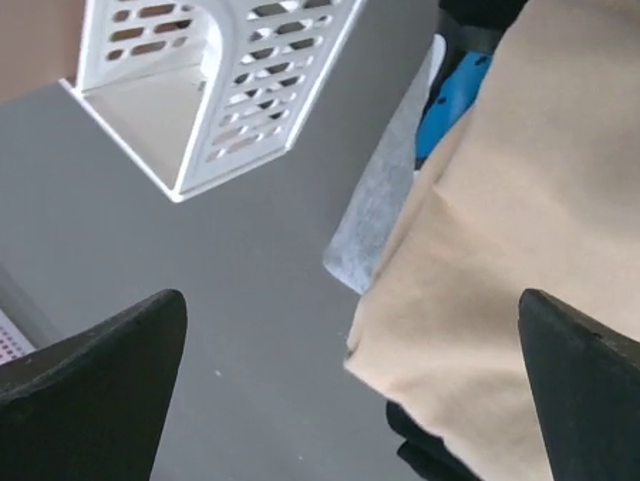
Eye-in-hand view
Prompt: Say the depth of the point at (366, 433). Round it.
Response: Around 42 cm.

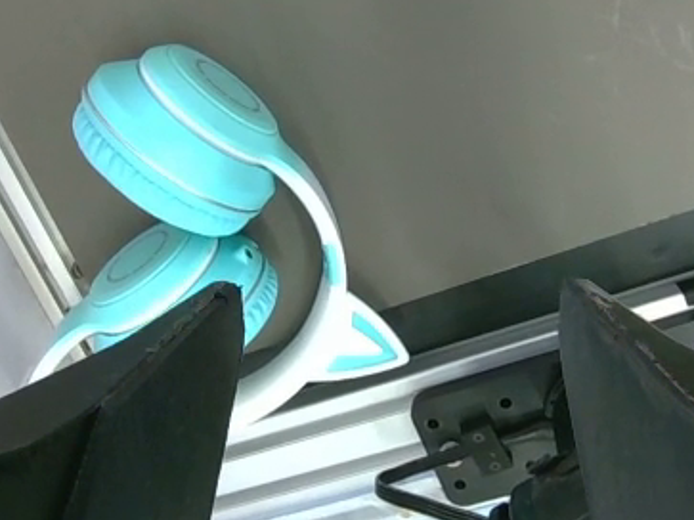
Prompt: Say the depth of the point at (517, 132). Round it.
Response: Around 34 cm.

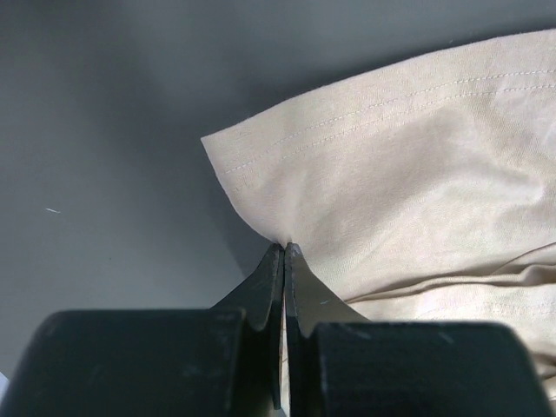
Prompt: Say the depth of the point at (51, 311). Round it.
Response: Around 21 cm.

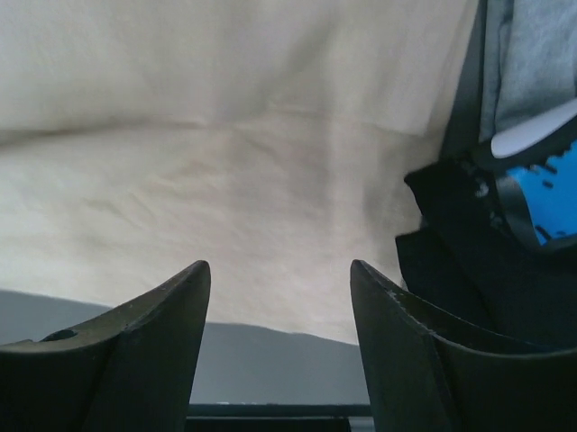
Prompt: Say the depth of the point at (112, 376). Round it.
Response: Around 7 cm.

